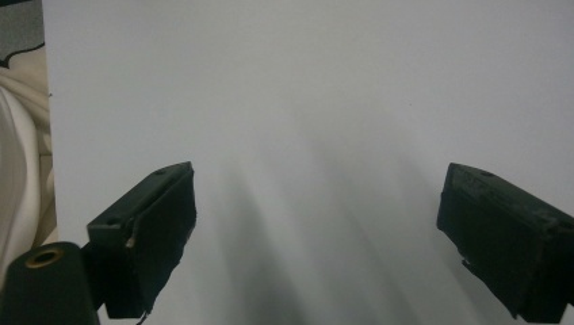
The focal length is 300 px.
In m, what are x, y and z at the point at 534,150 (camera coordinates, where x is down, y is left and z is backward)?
(-0.006, -0.126, -0.149)

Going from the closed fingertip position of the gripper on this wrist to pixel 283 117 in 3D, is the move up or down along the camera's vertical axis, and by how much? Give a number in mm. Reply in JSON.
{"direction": "up", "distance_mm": 32}

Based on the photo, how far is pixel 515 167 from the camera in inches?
5.70

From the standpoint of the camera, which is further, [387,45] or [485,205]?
[387,45]

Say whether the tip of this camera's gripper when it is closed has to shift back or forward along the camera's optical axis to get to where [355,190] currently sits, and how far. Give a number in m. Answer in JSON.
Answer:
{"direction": "forward", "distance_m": 0.030}

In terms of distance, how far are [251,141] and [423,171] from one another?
0.09 meters

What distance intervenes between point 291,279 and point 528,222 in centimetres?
8.6

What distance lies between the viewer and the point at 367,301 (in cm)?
11.7

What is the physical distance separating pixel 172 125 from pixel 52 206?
11.8cm

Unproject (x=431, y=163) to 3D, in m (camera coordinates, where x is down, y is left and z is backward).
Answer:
(0.001, -0.073, -0.148)

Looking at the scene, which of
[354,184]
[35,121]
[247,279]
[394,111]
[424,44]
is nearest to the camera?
[247,279]

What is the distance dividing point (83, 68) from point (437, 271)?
0.24 metres

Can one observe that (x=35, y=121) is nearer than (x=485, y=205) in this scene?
No

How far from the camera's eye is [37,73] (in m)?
0.27

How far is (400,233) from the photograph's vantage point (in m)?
0.13

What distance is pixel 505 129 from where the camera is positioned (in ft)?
0.51

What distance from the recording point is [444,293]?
0.386 feet

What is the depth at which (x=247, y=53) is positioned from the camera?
196mm

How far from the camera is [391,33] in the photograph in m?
0.20

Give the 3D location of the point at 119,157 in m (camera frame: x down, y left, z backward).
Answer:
(-0.002, 0.090, -0.158)

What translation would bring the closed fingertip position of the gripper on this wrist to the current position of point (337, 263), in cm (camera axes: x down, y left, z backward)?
(3.7, -1.3, -1.3)

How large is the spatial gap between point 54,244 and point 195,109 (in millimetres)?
119

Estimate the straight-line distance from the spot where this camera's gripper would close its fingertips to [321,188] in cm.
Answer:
3.3

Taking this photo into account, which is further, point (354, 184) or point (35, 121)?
point (35, 121)

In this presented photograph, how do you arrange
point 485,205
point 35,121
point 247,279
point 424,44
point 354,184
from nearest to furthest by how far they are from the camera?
point 485,205
point 247,279
point 354,184
point 424,44
point 35,121

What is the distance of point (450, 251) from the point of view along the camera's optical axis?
0.413 feet

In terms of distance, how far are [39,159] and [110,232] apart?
211mm
